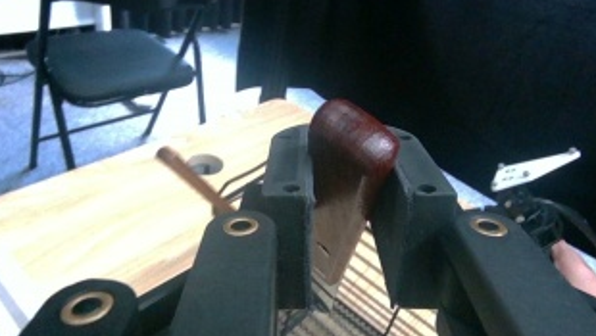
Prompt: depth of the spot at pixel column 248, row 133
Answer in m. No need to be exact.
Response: 0.66 metres

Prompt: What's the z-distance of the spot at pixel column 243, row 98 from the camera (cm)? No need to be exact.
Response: 197 centimetres

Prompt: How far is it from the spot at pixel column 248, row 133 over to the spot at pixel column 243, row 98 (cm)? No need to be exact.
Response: 135 centimetres

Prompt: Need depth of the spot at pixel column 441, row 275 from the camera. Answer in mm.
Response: 79 millimetres

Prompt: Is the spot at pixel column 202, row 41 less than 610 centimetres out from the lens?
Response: yes

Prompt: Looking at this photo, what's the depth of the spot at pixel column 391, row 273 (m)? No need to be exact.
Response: 0.09 metres

